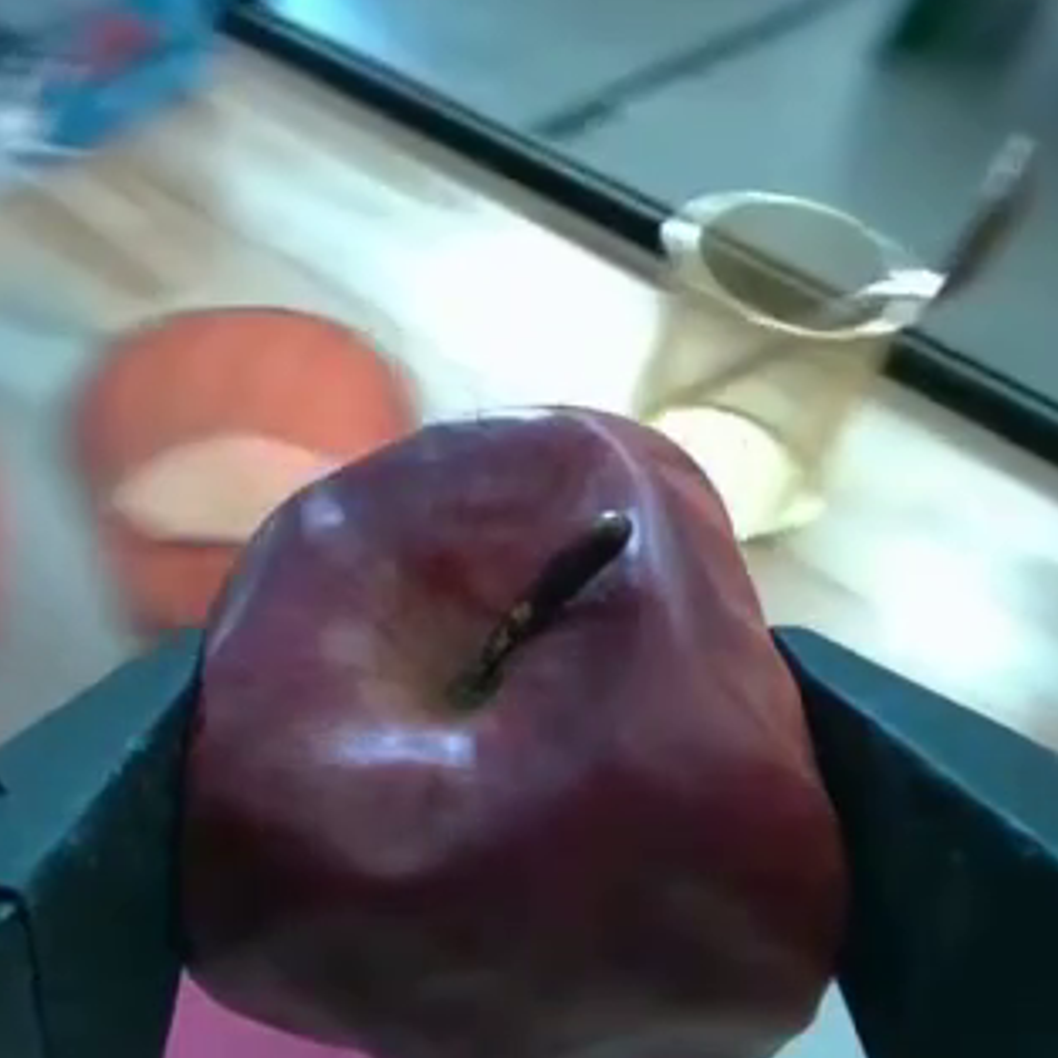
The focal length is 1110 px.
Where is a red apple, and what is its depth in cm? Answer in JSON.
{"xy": [515, 850], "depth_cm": 7.8}
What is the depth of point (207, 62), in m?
0.596
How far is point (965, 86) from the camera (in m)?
2.573
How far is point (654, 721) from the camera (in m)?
0.079
